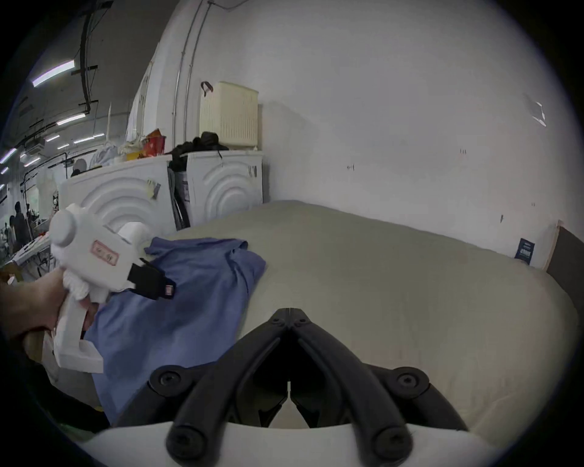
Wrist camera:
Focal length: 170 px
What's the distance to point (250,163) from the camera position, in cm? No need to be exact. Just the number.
105
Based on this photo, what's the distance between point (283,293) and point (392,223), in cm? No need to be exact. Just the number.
75
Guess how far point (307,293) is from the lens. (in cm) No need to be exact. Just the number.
34
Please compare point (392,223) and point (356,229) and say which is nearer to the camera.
point (356,229)
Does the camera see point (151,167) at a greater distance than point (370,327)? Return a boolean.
True
